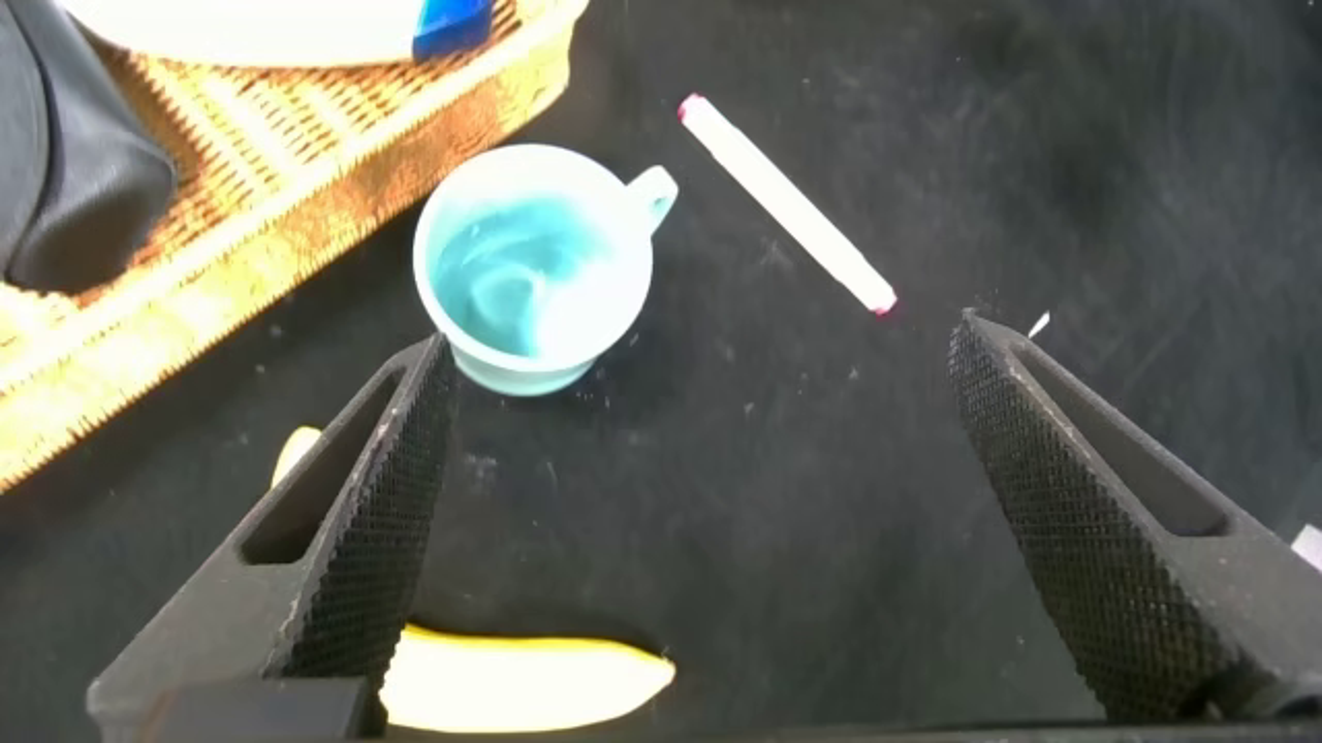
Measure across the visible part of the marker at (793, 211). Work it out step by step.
True span ≈ 15.8 cm
Endpoints: (683, 101), (891, 308)
Span in pixels = √((891 - 683)² + (308 - 101)²) = 293 px
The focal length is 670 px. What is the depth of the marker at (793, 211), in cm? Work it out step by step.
Distance from the camera = focal length × true span / span in pixels = 670 × 15.8 / 293 = 36.1 cm
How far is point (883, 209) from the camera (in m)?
0.375
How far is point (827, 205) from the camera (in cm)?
36.6
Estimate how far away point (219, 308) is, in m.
0.261
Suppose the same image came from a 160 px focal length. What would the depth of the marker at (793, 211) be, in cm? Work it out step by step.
Distance from the camera = focal length × true span / span in pixels = 160 × 15.8 / 293 = 8.6 cm
